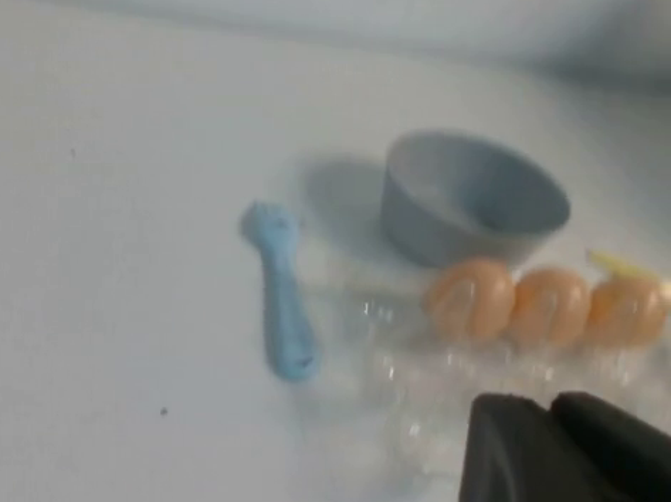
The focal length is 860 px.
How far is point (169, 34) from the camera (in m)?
0.75
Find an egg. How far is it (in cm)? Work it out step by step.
Location: (467, 304)
Edge pixels: (468, 260), (468, 339)
Apparent span = 339 - 260 = 79 px
True span ~ 4.4 cm
Distance from the camera = focal length * true span / apparent span = 860 * 4.4 / 79 = 47.9 cm
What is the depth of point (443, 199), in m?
0.62
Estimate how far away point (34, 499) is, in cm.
37.3
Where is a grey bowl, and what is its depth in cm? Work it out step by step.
Location: (464, 197)
Edge pixels: (382, 199), (568, 199)
Apparent span = 568 - 382 = 186 px
True span ~ 12.6 cm
Distance from the camera = focal length * true span / apparent span = 860 * 12.6 / 186 = 58.3 cm
